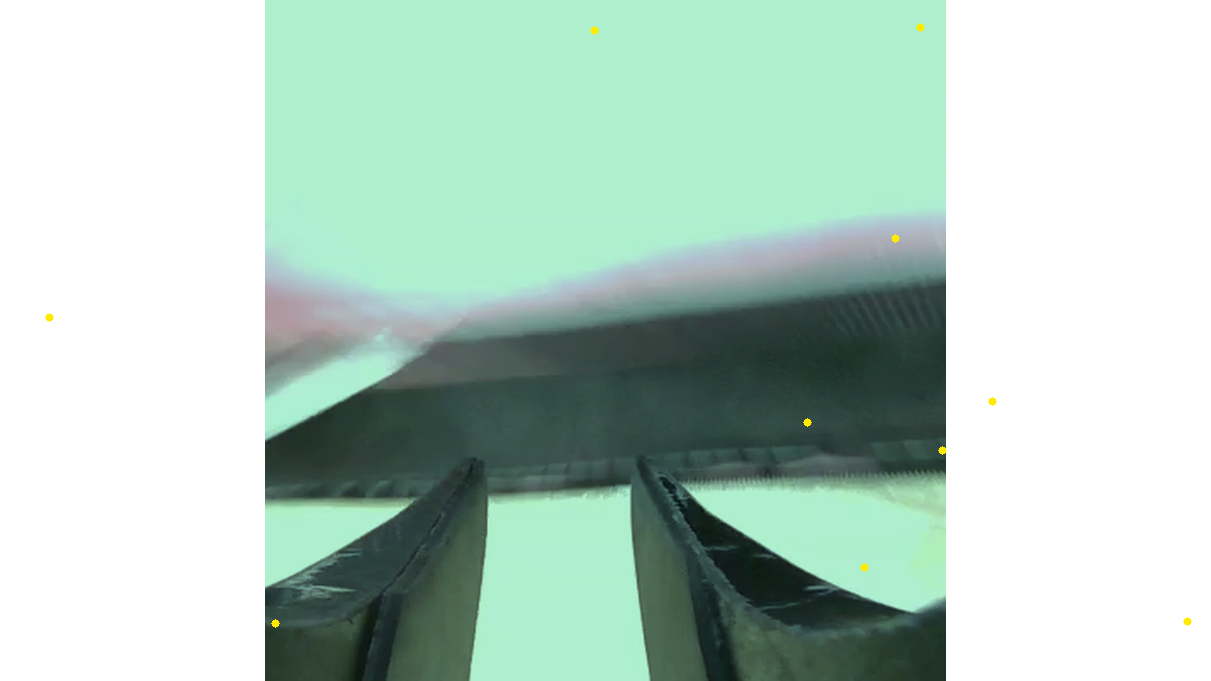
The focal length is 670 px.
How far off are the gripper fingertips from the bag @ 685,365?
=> 3.8 inches
